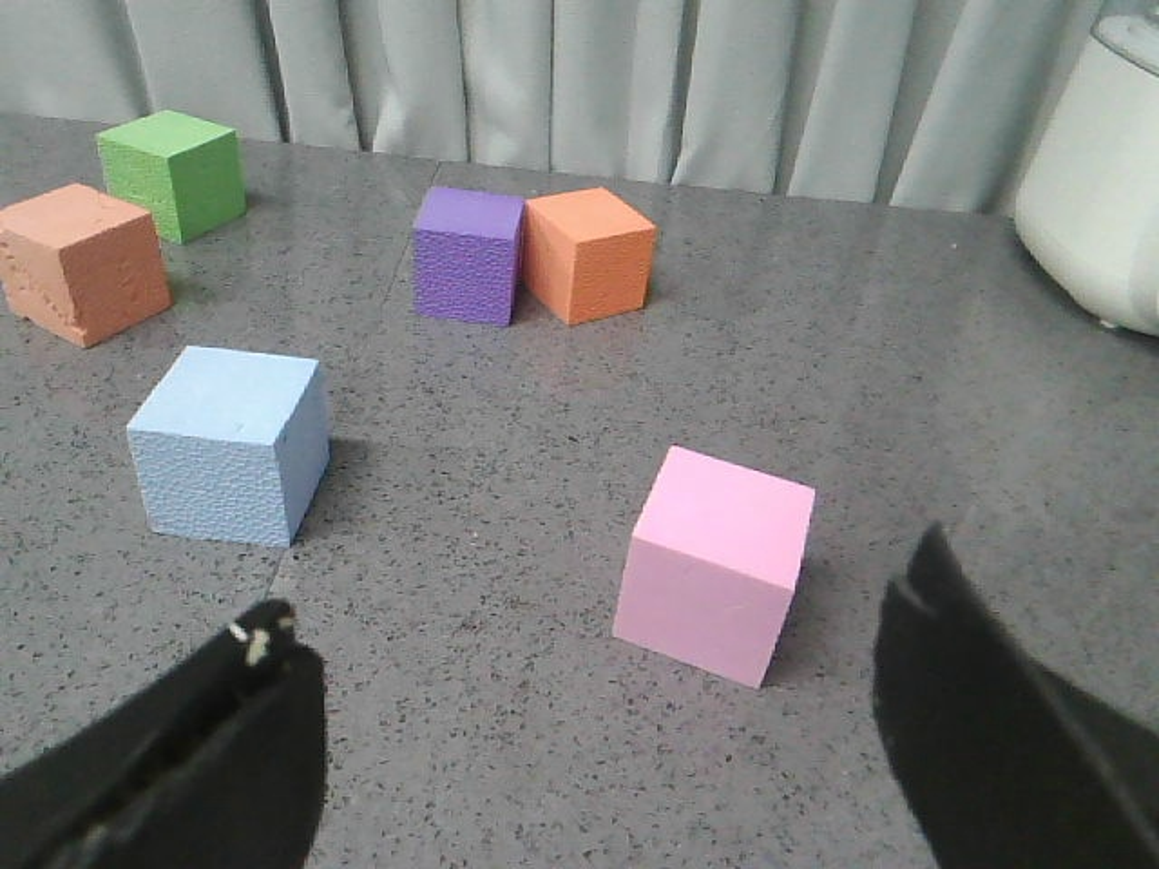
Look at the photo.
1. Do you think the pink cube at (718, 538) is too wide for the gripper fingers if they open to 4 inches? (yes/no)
no
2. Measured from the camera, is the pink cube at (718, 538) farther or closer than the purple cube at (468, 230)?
closer
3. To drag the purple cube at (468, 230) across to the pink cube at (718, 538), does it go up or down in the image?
down
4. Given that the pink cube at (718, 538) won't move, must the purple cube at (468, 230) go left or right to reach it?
right
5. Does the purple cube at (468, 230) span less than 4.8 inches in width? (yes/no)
yes
